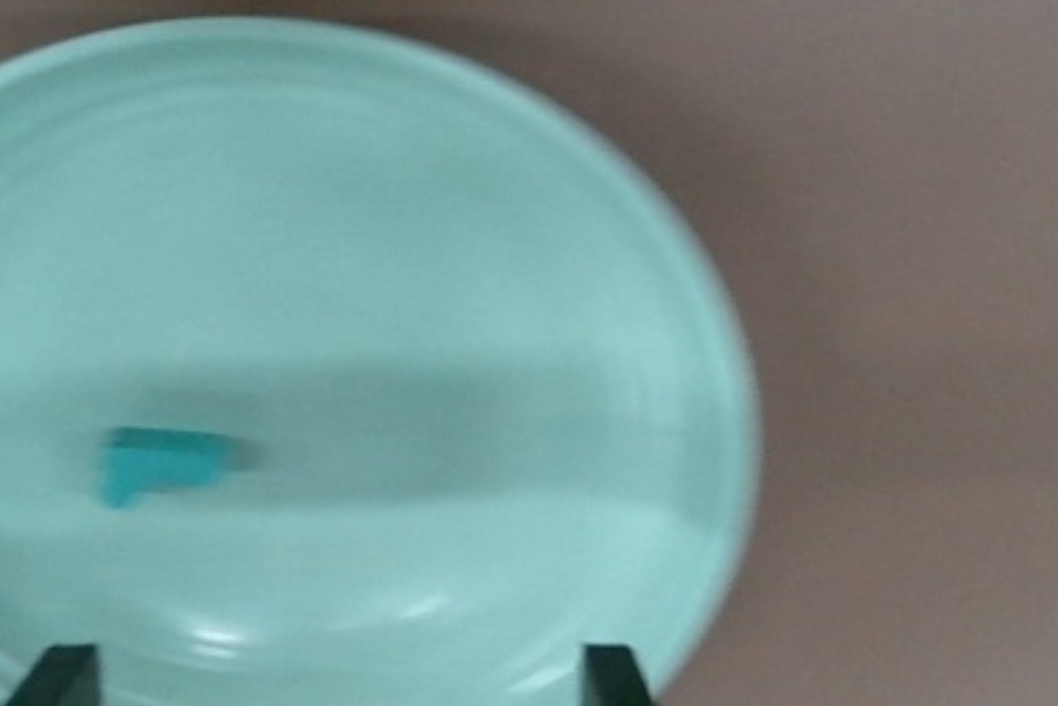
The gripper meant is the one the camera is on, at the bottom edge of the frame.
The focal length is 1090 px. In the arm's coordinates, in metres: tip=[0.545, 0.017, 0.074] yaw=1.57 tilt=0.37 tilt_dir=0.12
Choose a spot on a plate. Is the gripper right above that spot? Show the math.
Plate: at (261, 357)
Where the gripper would land: (340, 403)
Offset right in the image ≈ -0.016 m
Offset up in the image ≈ 0.012 m
Image right, in the arm's axes = (cos(yaw), sin(yaw)) = (cos(1.57), sin(1.57)) = (0.001, 1.000)
Image up, in the arm's axes = (-sin(yaw), cos(yaw)) = (-1.000, 0.001)
Move = offset right × image right + offset up × image up = -0.016 × (0.001, 1.000) + 0.012 × (-1.000, 0.001) = (-0.012, -0.016) m
New position = tip + move = (0.545, 0.017) + (-0.012, -0.016) = (0.533, 0.001) m
Distance to move = √((-0.012)² + (-0.016)²) = 0.02000 m
Lined up (within 0.02 m)? 0.02000 ≥ 0.02, so no
